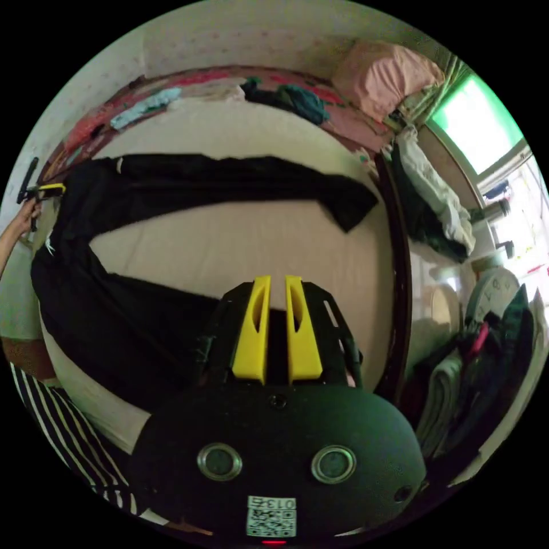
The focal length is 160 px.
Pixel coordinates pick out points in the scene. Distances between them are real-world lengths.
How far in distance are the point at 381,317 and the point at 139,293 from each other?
500mm

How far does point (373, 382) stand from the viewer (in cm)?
28.1

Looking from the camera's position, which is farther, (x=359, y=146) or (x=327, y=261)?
(x=359, y=146)

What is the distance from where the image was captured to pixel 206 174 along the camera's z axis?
0.297 meters

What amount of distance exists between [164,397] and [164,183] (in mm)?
451

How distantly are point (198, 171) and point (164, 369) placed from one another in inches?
16.48

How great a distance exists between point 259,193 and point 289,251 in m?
0.143

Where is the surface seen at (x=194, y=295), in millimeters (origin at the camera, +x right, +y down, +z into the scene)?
(-142, 28, 254)

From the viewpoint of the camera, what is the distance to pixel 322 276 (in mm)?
300

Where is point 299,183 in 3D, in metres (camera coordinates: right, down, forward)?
(0.054, -0.219, 0.326)

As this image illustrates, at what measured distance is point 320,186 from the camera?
33.2cm

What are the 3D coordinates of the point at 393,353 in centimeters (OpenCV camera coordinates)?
(26.3, 16.5, 28.1)

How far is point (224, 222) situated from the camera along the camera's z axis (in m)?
0.287

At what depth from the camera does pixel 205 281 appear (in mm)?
263

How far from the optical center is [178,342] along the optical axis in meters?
0.236

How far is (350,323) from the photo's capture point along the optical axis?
0.293 m

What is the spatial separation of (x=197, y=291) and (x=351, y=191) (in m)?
0.415

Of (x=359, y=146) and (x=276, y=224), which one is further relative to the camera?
(x=359, y=146)

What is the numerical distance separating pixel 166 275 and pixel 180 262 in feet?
0.117

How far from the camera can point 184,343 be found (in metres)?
0.237

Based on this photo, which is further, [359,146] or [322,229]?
[359,146]

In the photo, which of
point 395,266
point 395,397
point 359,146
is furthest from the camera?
point 359,146

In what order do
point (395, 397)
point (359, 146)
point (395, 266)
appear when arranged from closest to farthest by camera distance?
1. point (395, 397)
2. point (395, 266)
3. point (359, 146)
